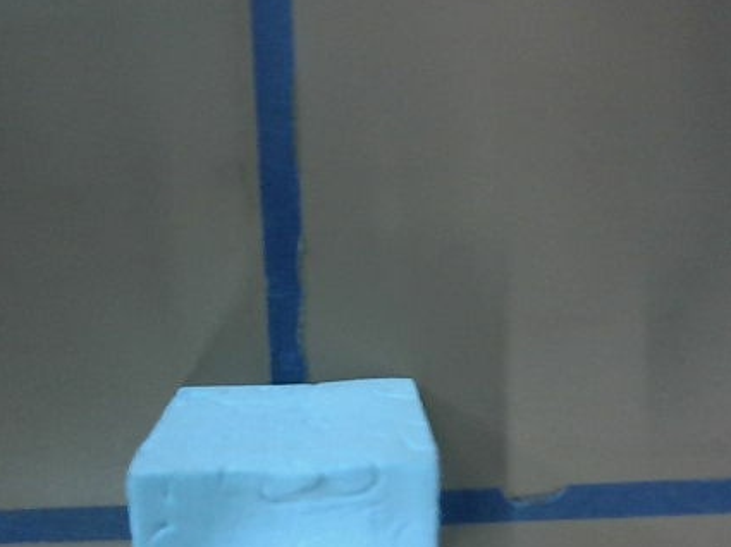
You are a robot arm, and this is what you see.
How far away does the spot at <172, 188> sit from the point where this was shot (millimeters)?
approximately 197 millimeters
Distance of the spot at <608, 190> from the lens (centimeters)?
approximately 20.0 centimeters
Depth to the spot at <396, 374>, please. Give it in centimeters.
approximately 20.6 centimeters
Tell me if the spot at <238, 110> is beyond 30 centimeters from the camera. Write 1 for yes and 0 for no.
0
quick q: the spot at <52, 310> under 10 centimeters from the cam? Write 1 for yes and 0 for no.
0
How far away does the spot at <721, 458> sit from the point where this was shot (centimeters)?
approximately 21.1 centimeters
